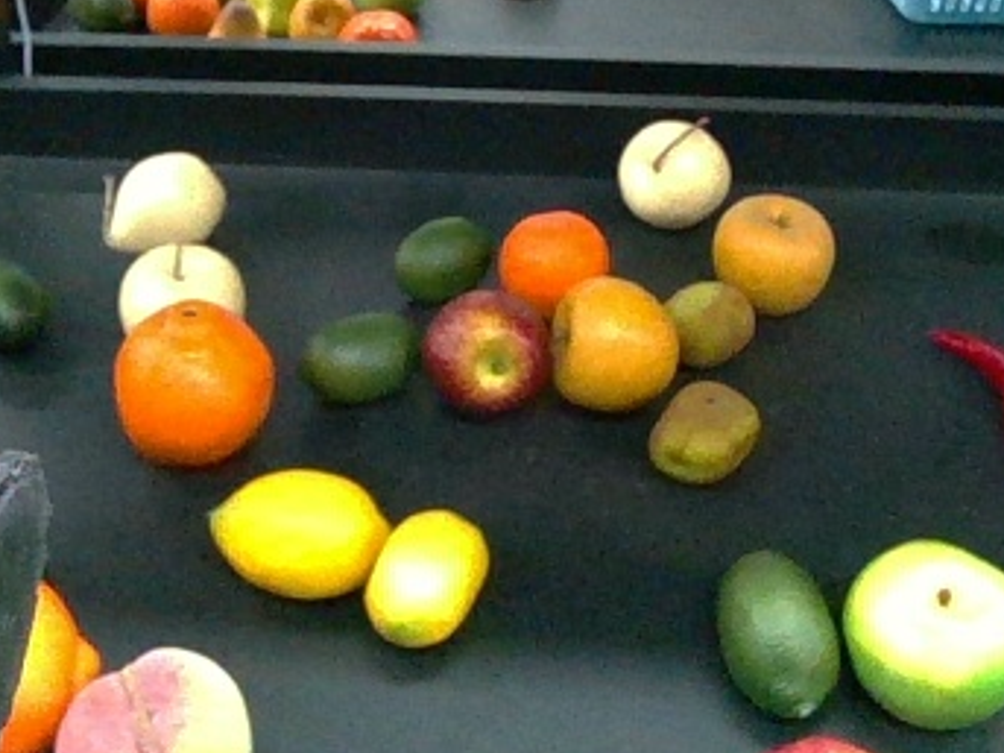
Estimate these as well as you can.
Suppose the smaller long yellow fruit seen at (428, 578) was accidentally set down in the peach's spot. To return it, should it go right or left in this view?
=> Right
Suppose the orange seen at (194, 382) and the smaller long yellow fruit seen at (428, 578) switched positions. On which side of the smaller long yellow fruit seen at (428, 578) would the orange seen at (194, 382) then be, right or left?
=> Right
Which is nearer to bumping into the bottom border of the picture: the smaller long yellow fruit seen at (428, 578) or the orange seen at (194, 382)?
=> The smaller long yellow fruit
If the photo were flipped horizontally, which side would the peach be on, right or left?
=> Right
